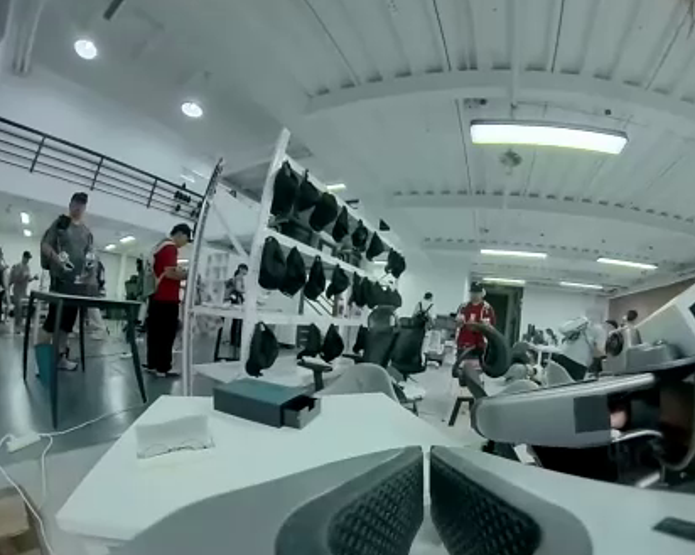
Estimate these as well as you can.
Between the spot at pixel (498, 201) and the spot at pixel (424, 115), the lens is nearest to the spot at pixel (424, 115).
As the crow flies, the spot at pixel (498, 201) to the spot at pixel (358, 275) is 241 centimetres.
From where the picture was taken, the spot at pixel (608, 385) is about 8 centimetres away.
